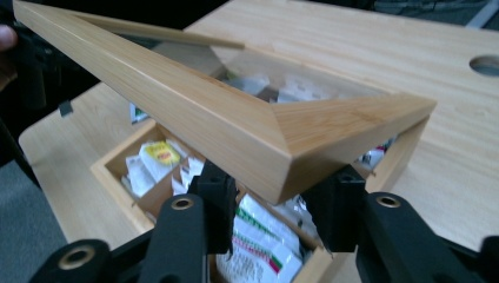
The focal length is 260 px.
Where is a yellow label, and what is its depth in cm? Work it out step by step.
Pixel: (160, 150)
Edges: (156, 160), (170, 146)
Size in pixels = √((170 − 156)² + (160 − 146)²) = 20 px
Real size ≈ 2.1 cm
Distance = focal length × real size / size in pixels = 260 × 2.1 / 20 = 27.3 cm
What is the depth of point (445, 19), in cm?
172.9
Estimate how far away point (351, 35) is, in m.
0.446
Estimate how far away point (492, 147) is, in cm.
26.5
